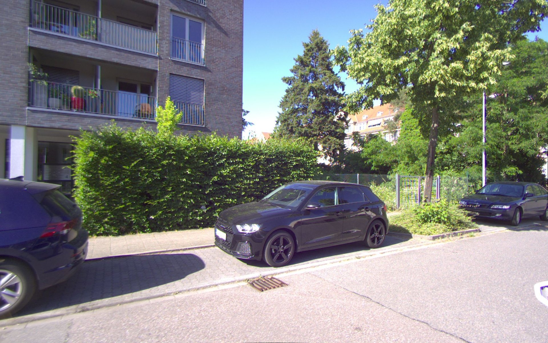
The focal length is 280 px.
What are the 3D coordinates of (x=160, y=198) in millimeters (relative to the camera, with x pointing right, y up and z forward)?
(-3044, -619, 7389)

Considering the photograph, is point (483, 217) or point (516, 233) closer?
point (516, 233)

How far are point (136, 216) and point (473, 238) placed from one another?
28.0ft

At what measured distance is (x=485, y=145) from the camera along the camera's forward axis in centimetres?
1604

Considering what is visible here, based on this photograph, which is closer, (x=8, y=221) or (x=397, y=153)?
(x=8, y=221)

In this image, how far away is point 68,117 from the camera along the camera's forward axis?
1123 centimetres

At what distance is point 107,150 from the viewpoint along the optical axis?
6.93 m

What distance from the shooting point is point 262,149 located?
29.2ft

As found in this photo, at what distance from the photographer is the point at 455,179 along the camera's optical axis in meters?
16.7

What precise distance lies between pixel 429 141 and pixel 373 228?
12.5 ft

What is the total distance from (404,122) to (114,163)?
2024cm

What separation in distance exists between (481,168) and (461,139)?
8.63 ft

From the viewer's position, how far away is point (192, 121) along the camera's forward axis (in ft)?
45.5

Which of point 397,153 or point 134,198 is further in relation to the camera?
point 397,153

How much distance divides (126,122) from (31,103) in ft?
10.7

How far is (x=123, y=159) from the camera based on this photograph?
7.03 m

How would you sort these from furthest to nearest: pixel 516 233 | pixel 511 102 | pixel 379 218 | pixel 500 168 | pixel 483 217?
1. pixel 500 168
2. pixel 511 102
3. pixel 483 217
4. pixel 516 233
5. pixel 379 218

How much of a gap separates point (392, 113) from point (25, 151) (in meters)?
23.1

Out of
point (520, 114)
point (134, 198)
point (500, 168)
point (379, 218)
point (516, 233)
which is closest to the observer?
point (379, 218)

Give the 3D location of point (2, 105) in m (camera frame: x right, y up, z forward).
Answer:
(-9.99, 2.40, 10.26)

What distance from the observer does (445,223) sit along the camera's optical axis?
790 centimetres

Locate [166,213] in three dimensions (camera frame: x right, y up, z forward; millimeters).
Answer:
(-2953, -1043, 7562)

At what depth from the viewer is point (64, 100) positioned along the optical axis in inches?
447
